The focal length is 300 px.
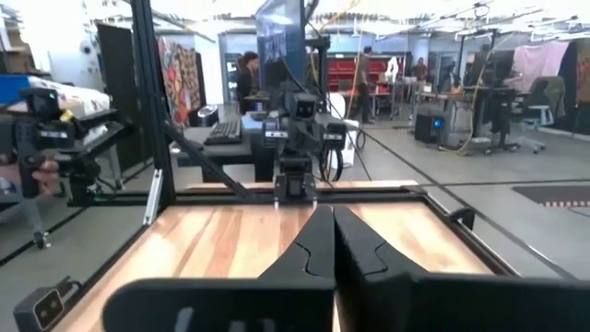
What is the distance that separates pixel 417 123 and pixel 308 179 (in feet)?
17.225

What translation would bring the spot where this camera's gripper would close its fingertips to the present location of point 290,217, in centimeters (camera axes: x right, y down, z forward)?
(-3.2, 10.4, 66.7)

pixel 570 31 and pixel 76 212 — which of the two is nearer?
pixel 76 212

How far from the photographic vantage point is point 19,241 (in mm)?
2214

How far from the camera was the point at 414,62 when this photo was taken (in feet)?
18.167

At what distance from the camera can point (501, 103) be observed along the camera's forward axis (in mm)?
4952

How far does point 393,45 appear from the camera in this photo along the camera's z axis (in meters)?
5.501

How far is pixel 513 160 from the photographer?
4.549 m

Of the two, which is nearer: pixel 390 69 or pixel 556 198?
pixel 556 198

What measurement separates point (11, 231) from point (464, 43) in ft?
21.337

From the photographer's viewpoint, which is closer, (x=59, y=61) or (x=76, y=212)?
(x=76, y=212)

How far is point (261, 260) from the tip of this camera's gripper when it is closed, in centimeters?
52.0

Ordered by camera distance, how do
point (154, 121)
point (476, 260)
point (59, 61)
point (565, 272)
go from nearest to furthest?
point (476, 260) < point (154, 121) < point (565, 272) < point (59, 61)

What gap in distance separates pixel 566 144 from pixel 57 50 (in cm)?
766.3

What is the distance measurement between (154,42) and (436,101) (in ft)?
18.603

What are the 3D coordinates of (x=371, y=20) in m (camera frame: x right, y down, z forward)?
(1.270, -2.636, 5.244)

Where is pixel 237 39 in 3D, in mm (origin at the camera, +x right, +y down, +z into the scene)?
(-1017, -2150, 4887)

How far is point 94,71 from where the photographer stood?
3.678 meters

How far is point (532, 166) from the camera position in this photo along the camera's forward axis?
13.936ft

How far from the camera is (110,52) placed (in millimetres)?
3272

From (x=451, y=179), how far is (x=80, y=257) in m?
3.867

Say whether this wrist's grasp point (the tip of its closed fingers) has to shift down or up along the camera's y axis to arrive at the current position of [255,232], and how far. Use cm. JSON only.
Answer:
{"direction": "down", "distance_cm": 12.9}

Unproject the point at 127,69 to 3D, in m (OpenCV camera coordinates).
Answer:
(-1.995, -1.166, 3.439)

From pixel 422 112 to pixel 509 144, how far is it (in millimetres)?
1497

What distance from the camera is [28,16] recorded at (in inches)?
126.09

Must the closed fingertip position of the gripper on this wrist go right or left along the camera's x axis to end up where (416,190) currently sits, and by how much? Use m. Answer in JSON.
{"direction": "right", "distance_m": 0.349}

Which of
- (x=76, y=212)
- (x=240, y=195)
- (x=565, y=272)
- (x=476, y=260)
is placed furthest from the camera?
(x=76, y=212)
